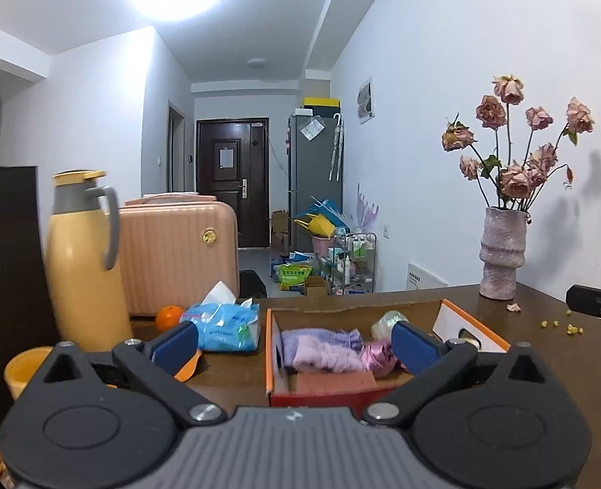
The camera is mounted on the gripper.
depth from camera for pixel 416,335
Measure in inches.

4.5 in or so.

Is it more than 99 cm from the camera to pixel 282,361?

no

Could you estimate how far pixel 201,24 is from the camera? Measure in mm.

Roughly 2354 mm from the viewpoint.

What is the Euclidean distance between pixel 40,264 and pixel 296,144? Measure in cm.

They're about 294.8 cm apart.

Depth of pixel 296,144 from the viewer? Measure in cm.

305.8 cm or so.

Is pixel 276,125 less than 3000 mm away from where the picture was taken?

no

